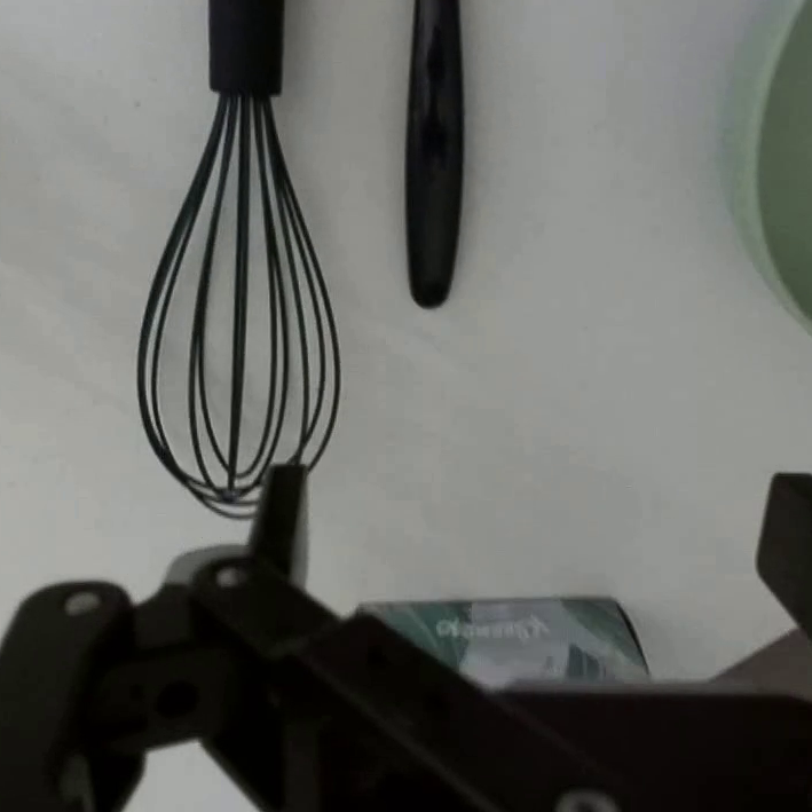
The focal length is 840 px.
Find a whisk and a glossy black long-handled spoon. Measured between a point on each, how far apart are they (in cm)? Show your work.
Whisk: at (276, 426), depth ~ 31.9 cm
Glossy black long-handled spoon: at (434, 103), depth ~ 25.7 cm
Gap across the image ~ 11.5 cm
Depth gap = 31.9 - 25.7 = 6.2 cm
Total distance = sqrt(gap across the image**2 + depth gap**2) = sqrt(11.5**2 + 6.2**2) = 13.1 cm
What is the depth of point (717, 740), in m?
0.089
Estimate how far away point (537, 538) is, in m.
0.350
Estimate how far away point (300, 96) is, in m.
0.266
